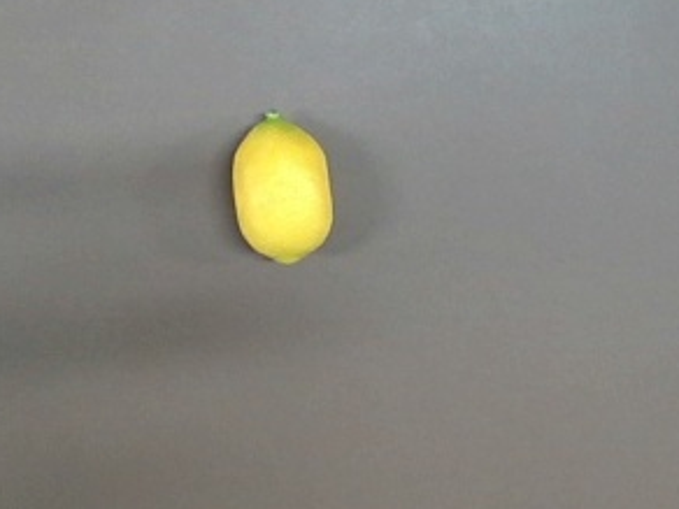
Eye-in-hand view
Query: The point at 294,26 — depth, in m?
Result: 0.561 m.
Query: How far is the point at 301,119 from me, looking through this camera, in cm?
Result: 57.4 cm.
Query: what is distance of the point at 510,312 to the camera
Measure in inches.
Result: 23.8 in.
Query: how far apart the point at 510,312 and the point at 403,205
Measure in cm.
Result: 10.3 cm.
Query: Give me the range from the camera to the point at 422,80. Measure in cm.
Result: 57.0 cm.
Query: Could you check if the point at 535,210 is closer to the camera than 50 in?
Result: Yes.
